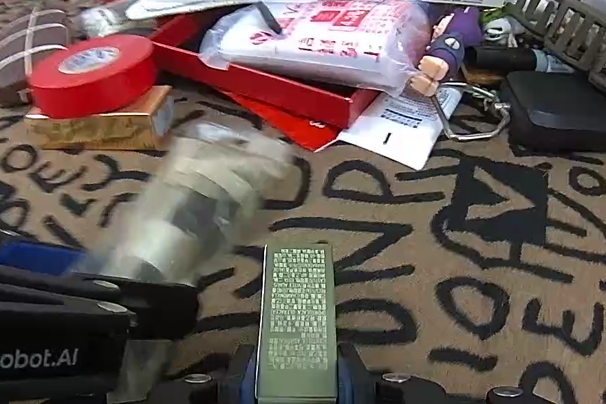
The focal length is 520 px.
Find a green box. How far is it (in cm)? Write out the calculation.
Location: (296, 332)
Endpoints: (257, 335), (336, 337)
Size in the image = sqrt((336 - 257)^2 + (337 - 335)^2) = 79 px
True size ≈ 2.1 cm
Distance from the camera = focal length * true size / size in the image = 520 * 2.1 / 79 = 13.8 cm
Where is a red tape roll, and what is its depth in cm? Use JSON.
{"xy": [93, 73], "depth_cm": 25.0}
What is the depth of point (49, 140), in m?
0.272
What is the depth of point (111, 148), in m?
0.271
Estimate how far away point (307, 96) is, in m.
0.255
